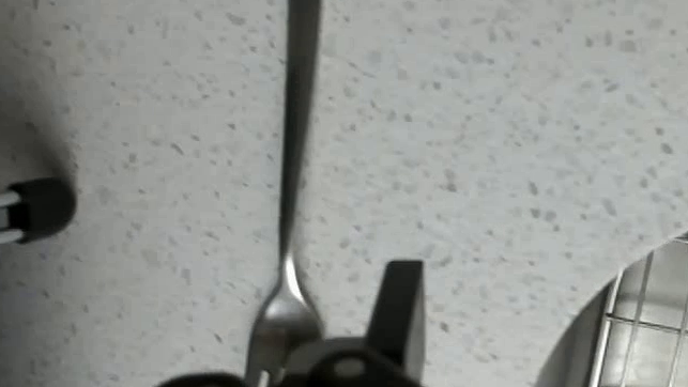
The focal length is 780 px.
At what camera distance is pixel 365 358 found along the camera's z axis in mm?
120

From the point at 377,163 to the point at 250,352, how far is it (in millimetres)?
81

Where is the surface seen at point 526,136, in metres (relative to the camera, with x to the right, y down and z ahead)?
(0.054, -0.017, 0.228)

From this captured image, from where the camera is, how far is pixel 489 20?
0.226m

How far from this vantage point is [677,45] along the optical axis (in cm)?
20.8

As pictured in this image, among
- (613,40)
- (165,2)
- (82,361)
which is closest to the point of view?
(613,40)

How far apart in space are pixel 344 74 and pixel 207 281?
0.285 ft

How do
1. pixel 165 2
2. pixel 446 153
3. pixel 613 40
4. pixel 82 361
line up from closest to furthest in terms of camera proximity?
pixel 613 40 < pixel 446 153 < pixel 165 2 < pixel 82 361

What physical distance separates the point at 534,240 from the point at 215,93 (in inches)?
4.41

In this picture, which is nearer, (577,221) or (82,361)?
(577,221)

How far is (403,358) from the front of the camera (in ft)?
0.415

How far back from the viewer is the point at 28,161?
11.58 inches

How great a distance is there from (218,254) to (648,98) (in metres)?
0.149

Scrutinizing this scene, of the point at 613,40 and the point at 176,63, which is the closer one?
the point at 613,40

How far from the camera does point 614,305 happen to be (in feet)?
1.447

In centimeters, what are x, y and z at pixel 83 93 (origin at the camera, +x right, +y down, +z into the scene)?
(-8.4, -3.3, 28.1)

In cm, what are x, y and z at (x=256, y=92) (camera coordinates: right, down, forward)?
(-2.7, -3.2, 25.8)

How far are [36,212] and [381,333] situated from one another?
6.91 inches

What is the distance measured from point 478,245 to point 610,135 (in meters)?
0.053

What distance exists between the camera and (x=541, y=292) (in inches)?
9.26

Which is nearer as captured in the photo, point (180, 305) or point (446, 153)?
point (446, 153)

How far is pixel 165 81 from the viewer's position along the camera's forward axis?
0.269 m

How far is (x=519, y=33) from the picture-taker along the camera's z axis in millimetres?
224
